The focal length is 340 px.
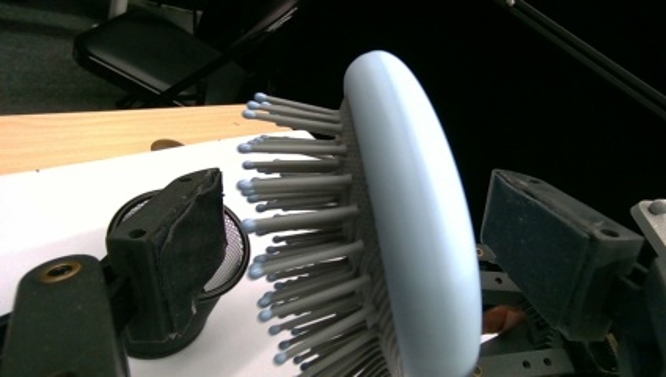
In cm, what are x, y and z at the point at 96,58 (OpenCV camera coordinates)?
(-56.8, -31.2, 81.3)

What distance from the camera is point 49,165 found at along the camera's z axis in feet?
1.115

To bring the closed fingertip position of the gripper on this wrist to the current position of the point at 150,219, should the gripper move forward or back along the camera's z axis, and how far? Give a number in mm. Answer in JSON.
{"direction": "back", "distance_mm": 43}

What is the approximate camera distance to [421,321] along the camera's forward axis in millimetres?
66

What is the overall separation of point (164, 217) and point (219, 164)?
0.384 metres

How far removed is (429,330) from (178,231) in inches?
2.17

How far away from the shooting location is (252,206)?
41.8 cm

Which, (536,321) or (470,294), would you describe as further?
(536,321)

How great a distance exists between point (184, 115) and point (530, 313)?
492 millimetres

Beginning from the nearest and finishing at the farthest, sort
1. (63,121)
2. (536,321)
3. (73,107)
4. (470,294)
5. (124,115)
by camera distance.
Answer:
1. (470,294)
2. (536,321)
3. (63,121)
4. (124,115)
5. (73,107)

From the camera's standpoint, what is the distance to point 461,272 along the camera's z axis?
63mm

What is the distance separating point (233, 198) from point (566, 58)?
88.4 cm

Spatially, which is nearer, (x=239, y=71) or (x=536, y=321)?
(x=536, y=321)

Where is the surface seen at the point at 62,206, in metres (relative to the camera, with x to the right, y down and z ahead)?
(-0.238, 0.016, 0.298)

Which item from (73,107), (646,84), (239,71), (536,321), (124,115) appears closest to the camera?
(536,321)

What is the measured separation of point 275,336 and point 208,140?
30.0 centimetres

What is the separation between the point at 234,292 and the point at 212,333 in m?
0.045

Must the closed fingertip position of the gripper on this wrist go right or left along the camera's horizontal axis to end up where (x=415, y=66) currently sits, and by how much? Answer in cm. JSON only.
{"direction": "right", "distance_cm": 24.8}

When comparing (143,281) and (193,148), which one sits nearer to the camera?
(143,281)

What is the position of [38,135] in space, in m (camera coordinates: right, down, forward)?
(-0.310, -0.056, 0.356)

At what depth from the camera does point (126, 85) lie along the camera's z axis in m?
0.845

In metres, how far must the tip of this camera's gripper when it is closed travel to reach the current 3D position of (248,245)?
0.157

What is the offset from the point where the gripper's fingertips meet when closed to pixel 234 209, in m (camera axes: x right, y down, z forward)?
(-0.125, 0.017, 0.287)

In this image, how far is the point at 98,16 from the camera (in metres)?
1.653

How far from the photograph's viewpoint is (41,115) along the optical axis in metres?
0.376

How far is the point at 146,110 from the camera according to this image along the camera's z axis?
0.470 meters

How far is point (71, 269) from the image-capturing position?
62 mm
